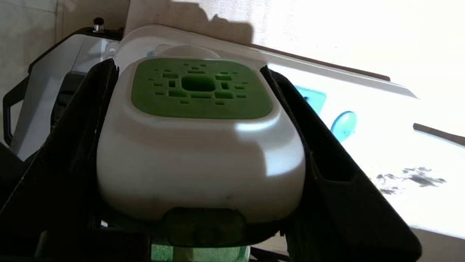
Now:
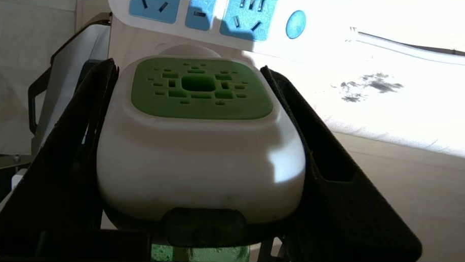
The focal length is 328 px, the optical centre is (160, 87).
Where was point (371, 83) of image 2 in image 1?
[411, 176]
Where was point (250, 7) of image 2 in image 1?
hidden
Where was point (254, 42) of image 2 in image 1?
hidden
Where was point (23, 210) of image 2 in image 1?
on the gripper
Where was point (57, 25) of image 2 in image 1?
[36, 25]
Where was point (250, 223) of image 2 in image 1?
on the gripper
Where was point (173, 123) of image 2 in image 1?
on the gripper
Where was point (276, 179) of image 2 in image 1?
moved
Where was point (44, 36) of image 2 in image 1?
[21, 37]
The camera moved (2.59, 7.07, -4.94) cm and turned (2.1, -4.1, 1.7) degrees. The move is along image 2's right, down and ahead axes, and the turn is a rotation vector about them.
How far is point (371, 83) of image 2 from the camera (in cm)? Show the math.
Same point in image 1: (411, 176)
Lens distortion: small
Without the rotation = (411, 176) rotated by (-2.1, 4.1, -1.7) degrees = (456, 187)
Shift in y = 187 - 83 = 104 px
Pixels from centre = 187 - 87 = 100 px
Depth = (focal length * move down - pixels from centre * move ahead) / shift = (328 * 7.07 - 100 * (-4.94)) / 104 = (2318.96 - (-494)) / 104 = 2812.96 / 104 = 27.0 cm
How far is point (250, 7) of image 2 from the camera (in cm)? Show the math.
Same point in image 1: hidden, so can't triangulate
Estimated depth: about 22.8 cm
